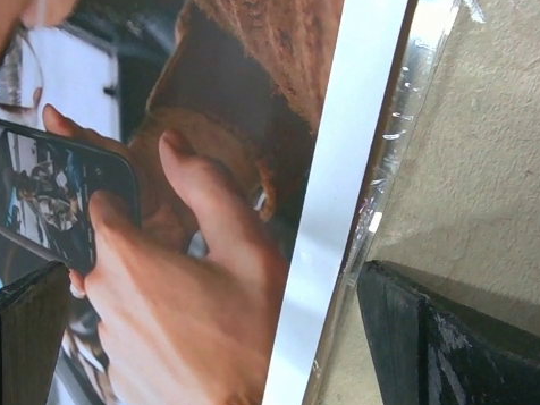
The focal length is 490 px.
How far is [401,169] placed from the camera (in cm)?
13.8

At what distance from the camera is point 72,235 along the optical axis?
0.232m

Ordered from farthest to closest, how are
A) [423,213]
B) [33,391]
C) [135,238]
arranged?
[135,238]
[423,213]
[33,391]

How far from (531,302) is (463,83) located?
5.8 cm

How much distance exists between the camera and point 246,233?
170mm

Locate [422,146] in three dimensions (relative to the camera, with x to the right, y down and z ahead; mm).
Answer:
(39, -14, 133)

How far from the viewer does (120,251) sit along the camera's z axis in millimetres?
213

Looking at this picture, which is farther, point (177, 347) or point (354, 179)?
point (177, 347)

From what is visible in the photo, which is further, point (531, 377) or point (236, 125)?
point (236, 125)

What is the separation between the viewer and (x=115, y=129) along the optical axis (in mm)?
192

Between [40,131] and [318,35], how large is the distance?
14.7 cm

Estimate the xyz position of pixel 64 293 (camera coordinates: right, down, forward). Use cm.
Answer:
(-6.2, 2.7, 14.1)

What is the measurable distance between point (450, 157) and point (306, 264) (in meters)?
0.055

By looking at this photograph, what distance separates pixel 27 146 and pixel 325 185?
15.9 cm

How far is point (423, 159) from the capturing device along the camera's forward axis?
0.440 ft

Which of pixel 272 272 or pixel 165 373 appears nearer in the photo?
pixel 272 272

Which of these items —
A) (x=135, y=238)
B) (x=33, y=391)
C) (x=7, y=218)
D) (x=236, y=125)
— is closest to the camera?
(x=33, y=391)

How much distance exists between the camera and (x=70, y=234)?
23.1cm

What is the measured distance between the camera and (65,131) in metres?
0.210

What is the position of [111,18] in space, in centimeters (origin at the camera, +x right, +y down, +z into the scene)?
(-5.7, -6.6, 17.5)

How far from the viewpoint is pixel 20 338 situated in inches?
4.17

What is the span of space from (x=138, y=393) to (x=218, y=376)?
0.208ft

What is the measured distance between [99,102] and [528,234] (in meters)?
0.154
